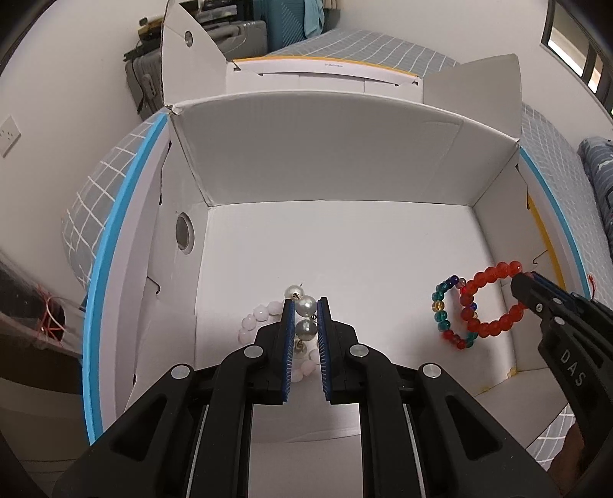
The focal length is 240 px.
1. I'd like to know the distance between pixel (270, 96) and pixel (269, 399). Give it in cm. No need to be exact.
roughly 17 cm
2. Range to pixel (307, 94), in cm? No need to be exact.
Roughly 13 cm.
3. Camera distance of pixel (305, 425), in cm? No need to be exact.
It's roughly 15 cm from the lens.
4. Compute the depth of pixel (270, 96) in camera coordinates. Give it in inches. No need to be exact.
The depth is 5 in.
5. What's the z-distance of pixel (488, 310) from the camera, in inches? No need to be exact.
Maybe 8 in.
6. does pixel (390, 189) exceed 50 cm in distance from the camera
no
